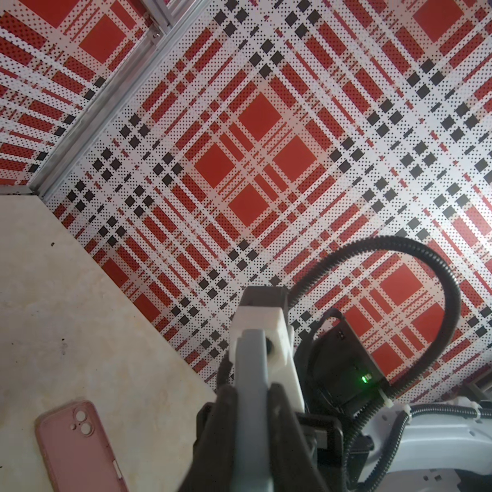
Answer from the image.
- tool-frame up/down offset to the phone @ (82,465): 11.8 in down
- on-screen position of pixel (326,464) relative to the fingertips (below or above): below
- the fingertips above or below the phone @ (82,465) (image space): above
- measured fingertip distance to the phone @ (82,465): 15.4 in
